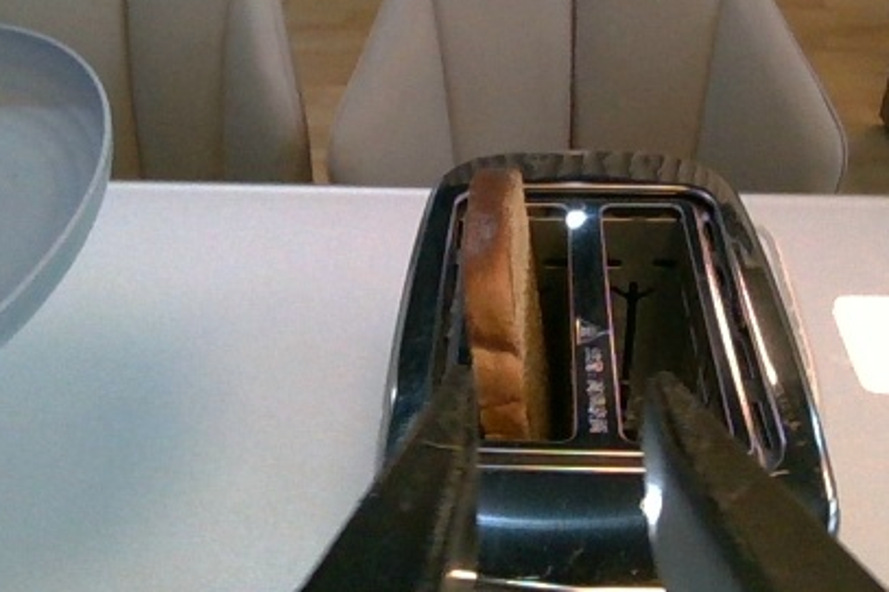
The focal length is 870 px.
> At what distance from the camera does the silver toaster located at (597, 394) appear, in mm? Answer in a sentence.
From the lens, the silver toaster located at (597, 394) is about 314 mm away.
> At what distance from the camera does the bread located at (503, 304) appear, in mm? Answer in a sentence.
From the lens, the bread located at (503, 304) is about 311 mm away.
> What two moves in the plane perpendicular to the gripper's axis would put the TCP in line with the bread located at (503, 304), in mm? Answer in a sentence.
It's 3 mm left and 117 mm down in the gripper's frame.
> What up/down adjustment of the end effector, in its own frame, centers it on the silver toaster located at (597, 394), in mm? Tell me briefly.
Shift 147 mm down.
